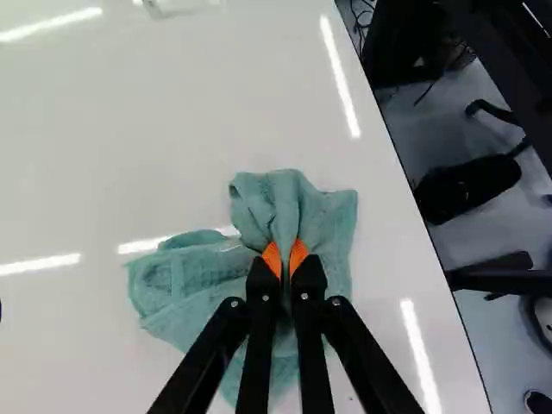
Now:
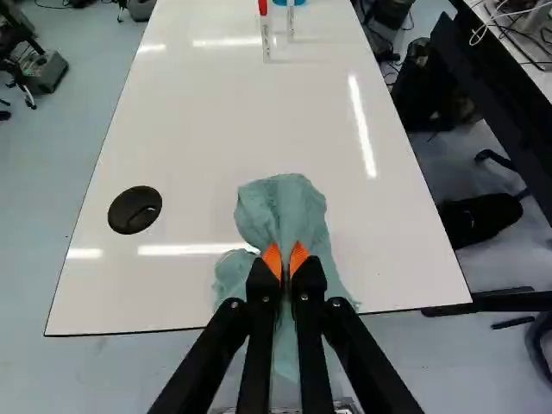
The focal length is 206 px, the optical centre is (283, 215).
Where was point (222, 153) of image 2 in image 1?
[80, 202]
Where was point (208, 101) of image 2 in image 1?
[58, 103]
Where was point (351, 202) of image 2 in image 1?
hidden
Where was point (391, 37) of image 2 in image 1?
out of view
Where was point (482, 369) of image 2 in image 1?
[476, 342]
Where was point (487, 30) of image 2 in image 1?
out of view
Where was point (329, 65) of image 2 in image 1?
[257, 8]
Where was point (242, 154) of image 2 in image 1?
[113, 199]
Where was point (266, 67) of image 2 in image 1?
[152, 26]
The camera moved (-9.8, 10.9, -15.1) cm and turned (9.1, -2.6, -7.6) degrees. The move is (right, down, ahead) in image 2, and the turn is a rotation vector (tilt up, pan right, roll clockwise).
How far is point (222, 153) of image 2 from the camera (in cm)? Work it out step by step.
In image 1: (80, 202)
Lens distortion: small
With the camera's turn undone = (80, 202) rotated by (-9.1, 2.6, 7.6) degrees = (100, 210)
Shift in x = 100 - 222 = -122 px
Pixels from centre = 100 - 283 = -183 px
Depth = (focal length · move right - pixels from centre · move ahead) / shift = (206 · (-9.8) - (-183) · (-15.1)) / (-122) = (-2018.8 - 2763.3) / (-122) = -4782.1 / (-122) = 39.2 cm
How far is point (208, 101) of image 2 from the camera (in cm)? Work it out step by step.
In image 1: (58, 103)
Lens distortion: too large to triangulate
Depth by eye ≈ 44.1 cm
